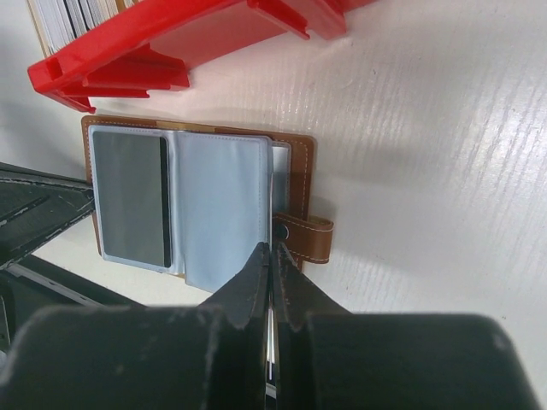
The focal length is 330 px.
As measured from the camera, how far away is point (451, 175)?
148mm

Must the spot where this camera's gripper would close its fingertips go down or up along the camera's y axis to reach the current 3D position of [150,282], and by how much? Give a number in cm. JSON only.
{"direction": "down", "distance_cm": 3.7}

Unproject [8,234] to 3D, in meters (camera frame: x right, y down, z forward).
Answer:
(-0.167, 0.016, 0.207)

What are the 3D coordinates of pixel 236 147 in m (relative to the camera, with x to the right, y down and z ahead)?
(-0.019, -0.032, 0.169)

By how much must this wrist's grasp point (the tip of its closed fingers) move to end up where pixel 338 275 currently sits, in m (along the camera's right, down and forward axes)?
(0.037, 0.019, 0.034)

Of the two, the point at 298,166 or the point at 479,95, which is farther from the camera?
the point at 298,166

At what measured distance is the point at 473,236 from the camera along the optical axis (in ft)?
0.493

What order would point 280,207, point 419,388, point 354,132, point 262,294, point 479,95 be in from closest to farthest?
1. point 419,388
2. point 262,294
3. point 479,95
4. point 354,132
5. point 280,207

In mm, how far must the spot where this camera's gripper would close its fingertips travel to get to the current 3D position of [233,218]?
40

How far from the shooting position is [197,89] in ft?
0.619

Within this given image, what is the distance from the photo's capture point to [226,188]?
17.8 cm

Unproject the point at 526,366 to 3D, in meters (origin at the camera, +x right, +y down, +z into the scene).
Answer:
(0.118, 0.074, 0.155)

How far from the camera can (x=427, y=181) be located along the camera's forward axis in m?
0.153

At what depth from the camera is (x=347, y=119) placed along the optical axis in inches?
6.30

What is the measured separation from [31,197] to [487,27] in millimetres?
260

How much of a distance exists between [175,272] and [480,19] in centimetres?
20.4

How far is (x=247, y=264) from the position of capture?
11.3 cm

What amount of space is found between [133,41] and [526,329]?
200mm

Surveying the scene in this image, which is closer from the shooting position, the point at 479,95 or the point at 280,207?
the point at 479,95

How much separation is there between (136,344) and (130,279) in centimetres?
25.0

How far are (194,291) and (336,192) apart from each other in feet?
0.413

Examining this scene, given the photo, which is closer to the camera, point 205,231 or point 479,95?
point 479,95

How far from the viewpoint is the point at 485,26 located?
12.9 cm

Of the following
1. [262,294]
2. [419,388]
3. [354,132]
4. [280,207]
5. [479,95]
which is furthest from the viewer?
[280,207]

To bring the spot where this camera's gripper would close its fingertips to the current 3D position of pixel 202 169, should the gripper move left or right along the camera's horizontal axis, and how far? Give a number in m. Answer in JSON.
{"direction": "left", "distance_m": 0.038}

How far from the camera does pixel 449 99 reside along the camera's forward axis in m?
0.140

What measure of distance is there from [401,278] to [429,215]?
0.117 feet
